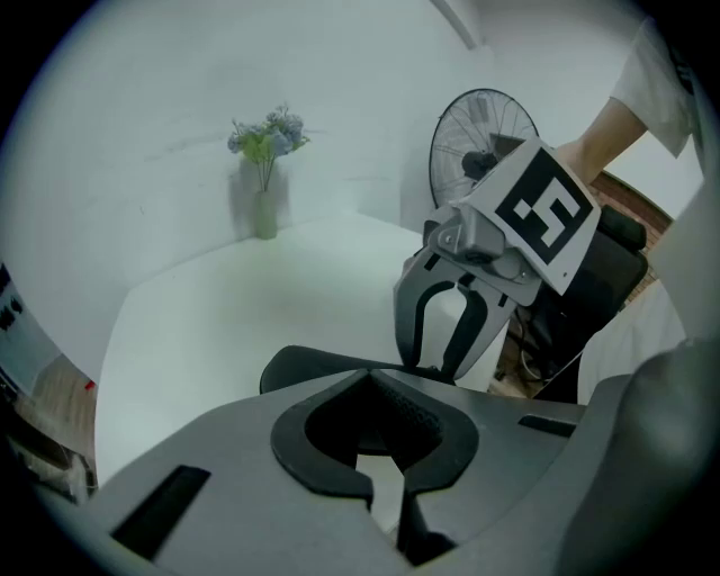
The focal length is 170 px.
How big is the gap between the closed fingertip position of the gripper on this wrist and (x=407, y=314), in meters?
0.05

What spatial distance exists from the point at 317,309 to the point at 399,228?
41.3 centimetres

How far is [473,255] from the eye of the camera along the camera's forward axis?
0.10 meters

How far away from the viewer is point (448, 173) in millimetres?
686

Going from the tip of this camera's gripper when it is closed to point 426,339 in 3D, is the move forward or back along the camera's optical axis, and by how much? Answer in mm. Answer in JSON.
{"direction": "forward", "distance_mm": 99}

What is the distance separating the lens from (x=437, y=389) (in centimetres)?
7.2

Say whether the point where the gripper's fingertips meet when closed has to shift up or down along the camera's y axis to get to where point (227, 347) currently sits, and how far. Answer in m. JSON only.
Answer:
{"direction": "down", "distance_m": 0.024}

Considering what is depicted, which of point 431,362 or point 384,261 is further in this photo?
point 384,261

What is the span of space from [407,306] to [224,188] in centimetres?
50.6

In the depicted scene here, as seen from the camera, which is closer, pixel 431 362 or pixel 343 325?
pixel 431 362

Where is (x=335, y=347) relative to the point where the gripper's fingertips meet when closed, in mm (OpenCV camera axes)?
(-42, 19, 85)

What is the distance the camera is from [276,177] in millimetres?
404

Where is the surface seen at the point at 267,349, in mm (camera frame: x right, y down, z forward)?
(-116, 76, 182)

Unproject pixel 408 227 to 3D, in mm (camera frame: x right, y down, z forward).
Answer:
(279, -364, 1009)

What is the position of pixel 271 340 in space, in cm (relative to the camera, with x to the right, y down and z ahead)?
(-11.6, 6.8, 19.3)

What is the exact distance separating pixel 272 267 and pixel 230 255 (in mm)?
147

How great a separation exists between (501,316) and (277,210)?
1.842 ft

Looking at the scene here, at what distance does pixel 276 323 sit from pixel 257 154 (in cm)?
34.5

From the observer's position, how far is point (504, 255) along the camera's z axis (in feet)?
0.32

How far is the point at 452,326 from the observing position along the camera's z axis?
0.22 meters

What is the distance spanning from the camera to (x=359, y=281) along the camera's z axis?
300 mm

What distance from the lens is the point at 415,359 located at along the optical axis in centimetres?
14.6

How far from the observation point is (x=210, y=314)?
20.9 cm

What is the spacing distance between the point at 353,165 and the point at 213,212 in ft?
1.60

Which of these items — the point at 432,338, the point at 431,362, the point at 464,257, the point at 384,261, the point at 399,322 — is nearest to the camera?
the point at 464,257

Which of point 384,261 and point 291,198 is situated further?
point 291,198

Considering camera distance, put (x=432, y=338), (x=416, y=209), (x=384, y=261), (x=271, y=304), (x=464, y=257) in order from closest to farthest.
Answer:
1. (x=464, y=257)
2. (x=432, y=338)
3. (x=271, y=304)
4. (x=384, y=261)
5. (x=416, y=209)
